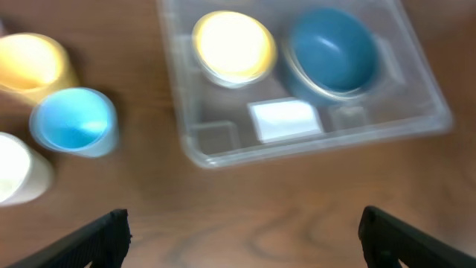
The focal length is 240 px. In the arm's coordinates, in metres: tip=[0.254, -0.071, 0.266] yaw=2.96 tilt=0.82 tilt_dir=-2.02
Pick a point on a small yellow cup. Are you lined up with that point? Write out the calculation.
Small yellow cup: at (37, 73)
Going straight down, the gripper lands at: (186, 217)
Offset right in the image ≈ -0.221 m
Offset up in the image ≈ 0.188 m
Image right, in the arm's axes = (cos(yaw), sin(yaw)) = (cos(2.96), sin(2.96)) = (-0.984, 0.181)
Image up, in the arm's axes = (-sin(yaw), cos(yaw)) = (-0.181, -0.984)
Move = offset right × image right + offset up × image up = -0.221 × (-0.984, 0.181) + 0.188 × (-0.181, -0.984) = (0.183, -0.225) m
Goal = tip + move = (0.254, -0.071) + (0.183, -0.225) = (0.437, -0.296) m
Length of the move = √(0.183² + (-0.225)²) = 0.290 m
Lined up (within 0.02 m)? 0.290 ≥ 0.02, so no
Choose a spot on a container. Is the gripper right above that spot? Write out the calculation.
Container: at (236, 131)
Going straight down, the gripper lands at: (186, 217)
Offset right in the image ≈ 0.073 m
Offset up in the image ≈ 0.138 m
Image right, in the arm's axes = (cos(yaw), sin(yaw)) = (cos(2.96), sin(2.96)) = (-0.984, 0.181)
Image up, in the arm's axes = (-sin(yaw), cos(yaw)) = (-0.181, -0.984)
Move = offset right × image right + offset up × image up = 0.073 × (-0.984, 0.181) + 0.138 × (-0.181, -0.984) = (-0.097, -0.123) m
Goal = tip + move = (0.254, -0.071) + (-0.097, -0.123) = (0.157, -0.194) m
Length of the move = √((-0.097)² + (-0.123)²) = 0.157 m
Lined up (within 0.02 m)? 0.157 ≥ 0.02, so no
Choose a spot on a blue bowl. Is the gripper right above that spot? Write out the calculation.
Blue bowl: at (329, 48)
Going straight down, the gripper lands at: (186, 217)
Offset right in the image ≈ 0.242 m
Offset up in the image ≈ 0.307 m
Image right, in the arm's axes = (cos(yaw), sin(yaw)) = (cos(2.96), sin(2.96)) = (-0.984, 0.181)
Image up, in the arm's axes = (-sin(yaw), cos(yaw)) = (-0.181, -0.984)
Move = offset right × image right + offset up × image up = 0.242 × (-0.984, 0.181) + 0.307 × (-0.181, -0.984) = (-0.294, -0.258) m
Goal = tip + move = (0.254, -0.071) + (-0.294, -0.258) = (-0.040, -0.329) m
Length of the move = √((-0.294)² + (-0.258)²) = 0.391 m
Lined up (within 0.02 m)? 0.391 ≥ 0.02, so no
